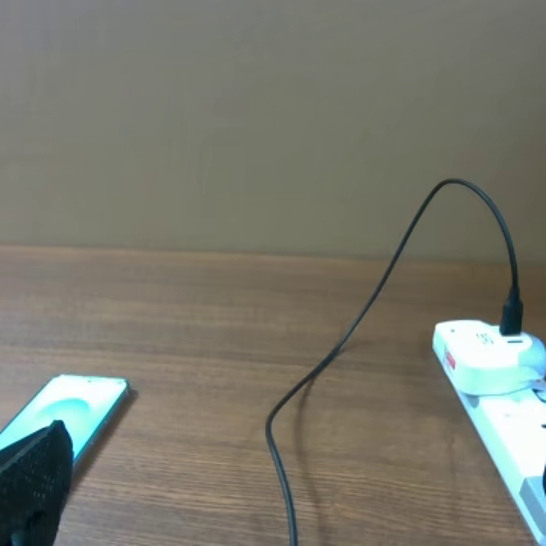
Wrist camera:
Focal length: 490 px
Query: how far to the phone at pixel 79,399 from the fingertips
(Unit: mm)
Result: Approx. 333mm
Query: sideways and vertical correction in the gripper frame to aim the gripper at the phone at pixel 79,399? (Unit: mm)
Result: 176mm to the left; 172mm down
